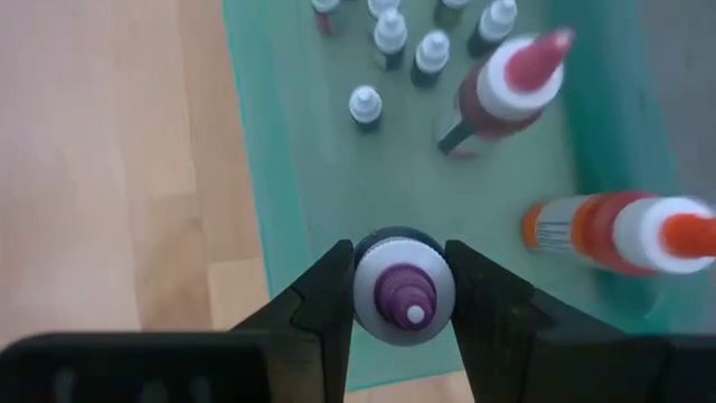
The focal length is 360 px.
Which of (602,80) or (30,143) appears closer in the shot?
(602,80)

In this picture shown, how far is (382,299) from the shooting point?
8.5 cm

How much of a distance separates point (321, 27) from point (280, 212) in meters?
0.122

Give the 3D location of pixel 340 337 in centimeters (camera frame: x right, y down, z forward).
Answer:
(-0.4, 3.1, 8.3)

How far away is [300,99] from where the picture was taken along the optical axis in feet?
0.772

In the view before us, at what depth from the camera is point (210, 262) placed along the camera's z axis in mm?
234

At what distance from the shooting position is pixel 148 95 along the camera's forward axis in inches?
9.48

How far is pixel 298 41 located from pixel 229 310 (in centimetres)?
17.9

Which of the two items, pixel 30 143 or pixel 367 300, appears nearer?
pixel 367 300

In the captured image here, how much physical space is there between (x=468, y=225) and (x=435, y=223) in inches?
0.79

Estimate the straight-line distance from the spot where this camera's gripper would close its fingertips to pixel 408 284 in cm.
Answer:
2.6

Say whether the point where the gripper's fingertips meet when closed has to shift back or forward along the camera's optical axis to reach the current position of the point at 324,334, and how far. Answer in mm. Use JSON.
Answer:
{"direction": "back", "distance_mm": 42}

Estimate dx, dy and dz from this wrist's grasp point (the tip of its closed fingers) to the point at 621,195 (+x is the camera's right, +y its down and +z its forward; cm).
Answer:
(9.6, -2.1, 3.6)

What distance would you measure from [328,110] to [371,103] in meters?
0.052

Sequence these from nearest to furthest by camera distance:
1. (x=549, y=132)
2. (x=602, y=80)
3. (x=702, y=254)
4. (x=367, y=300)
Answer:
(x=367, y=300)
(x=702, y=254)
(x=602, y=80)
(x=549, y=132)

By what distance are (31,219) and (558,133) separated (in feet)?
1.138

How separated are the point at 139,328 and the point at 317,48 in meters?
0.216

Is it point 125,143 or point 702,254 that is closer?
point 702,254

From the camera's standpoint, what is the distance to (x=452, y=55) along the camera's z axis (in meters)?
0.231

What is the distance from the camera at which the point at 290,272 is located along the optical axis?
0.231 meters

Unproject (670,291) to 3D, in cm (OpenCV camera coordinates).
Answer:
(14.4, 4.1, 16.5)

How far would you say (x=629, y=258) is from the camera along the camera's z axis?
13.4cm

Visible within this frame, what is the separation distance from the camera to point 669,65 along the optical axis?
0.744 feet

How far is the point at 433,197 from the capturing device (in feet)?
0.746

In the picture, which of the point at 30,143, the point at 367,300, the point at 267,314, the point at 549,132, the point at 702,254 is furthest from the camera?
the point at 30,143

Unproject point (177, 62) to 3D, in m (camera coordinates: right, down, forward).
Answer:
(-0.119, -0.093, 0.241)

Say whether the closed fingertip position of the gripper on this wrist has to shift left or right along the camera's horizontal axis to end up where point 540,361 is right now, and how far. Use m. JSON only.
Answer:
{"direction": "right", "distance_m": 0.017}
